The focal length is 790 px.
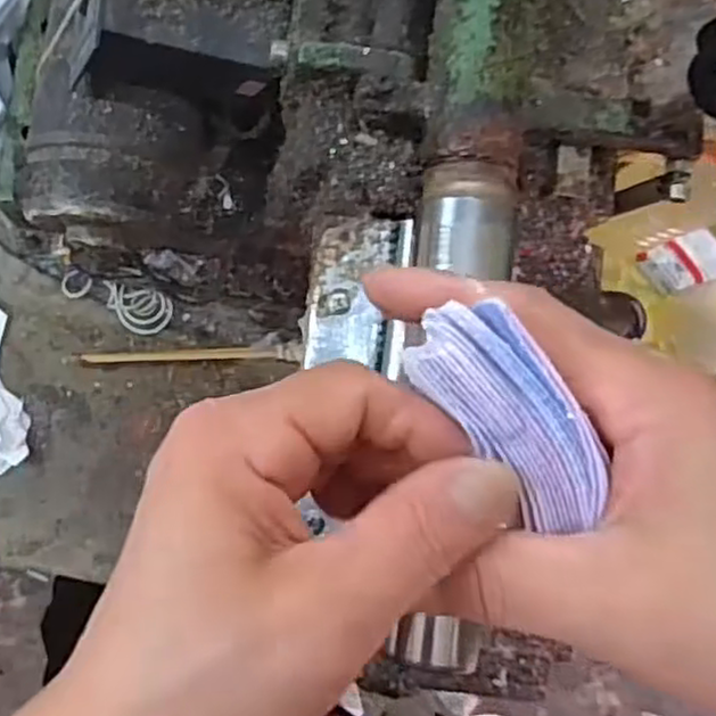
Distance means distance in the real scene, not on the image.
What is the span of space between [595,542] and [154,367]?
0.372 m

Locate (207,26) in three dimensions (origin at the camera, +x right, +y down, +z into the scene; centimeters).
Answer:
(-6.6, -14.5, 32.4)

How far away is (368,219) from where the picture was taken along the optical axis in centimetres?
33.2

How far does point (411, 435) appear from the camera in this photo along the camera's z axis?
0.688 ft

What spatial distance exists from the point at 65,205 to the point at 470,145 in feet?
0.626

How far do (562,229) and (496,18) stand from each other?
93 mm

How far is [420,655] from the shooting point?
0.955 feet

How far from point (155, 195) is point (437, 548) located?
250 millimetres

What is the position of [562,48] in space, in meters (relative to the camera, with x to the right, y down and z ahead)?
(0.087, -0.137, 0.355)

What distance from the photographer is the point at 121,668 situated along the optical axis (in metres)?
0.178

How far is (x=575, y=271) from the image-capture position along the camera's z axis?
0.353 metres

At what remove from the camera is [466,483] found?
0.654ft

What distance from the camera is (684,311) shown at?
0.946 metres

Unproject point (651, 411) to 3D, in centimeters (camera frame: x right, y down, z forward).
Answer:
(6.5, 1.1, 20.2)

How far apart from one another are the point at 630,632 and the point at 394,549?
51 mm

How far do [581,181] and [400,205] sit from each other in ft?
0.233

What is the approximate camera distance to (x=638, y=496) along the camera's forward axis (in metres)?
0.200

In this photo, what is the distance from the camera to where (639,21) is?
362mm
